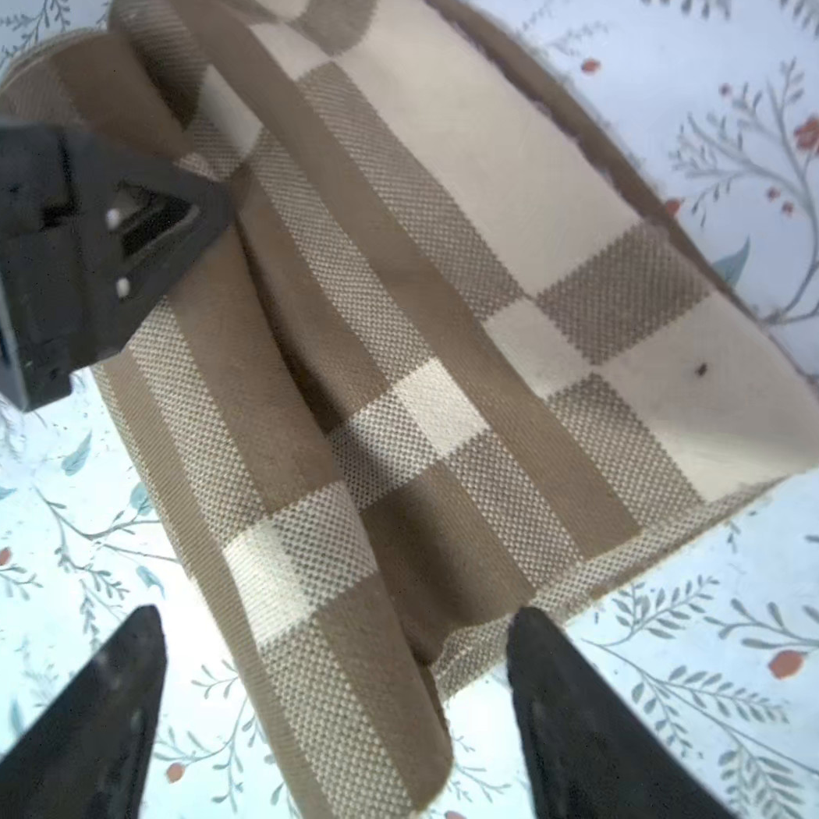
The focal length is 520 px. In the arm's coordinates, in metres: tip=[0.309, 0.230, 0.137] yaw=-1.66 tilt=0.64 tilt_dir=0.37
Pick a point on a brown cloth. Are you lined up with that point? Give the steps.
Brown cloth: at (445, 398)
Going straight down, the gripper lands at: (432, 514)
Offset right in the image ~ 0.005 m
Offset up in the image ~ 0.042 m
Image right, in the arm's axes = (cos(yaw), sin(yaw)) = (cos(-1.66), sin(-1.66)) = (-0.089, -0.996)
Image up, in the arm's axes = (-sin(yaw), cos(yaw)) = (0.996, -0.089)
Move = offset right * image right + offset up * image up = 0.005 * (-0.089, -0.996) + 0.042 * (0.996, -0.089) = (0.041, -0.009) m
New position = tip + move = (0.309, 0.230) + (0.041, -0.009) = (0.350, 0.221) m
Length of the move = sqrt(0.041**2 + (-0.009)**2) = 0.042 m
Lined up (within 0.02 m)? 0.042 >= 0.02, so no
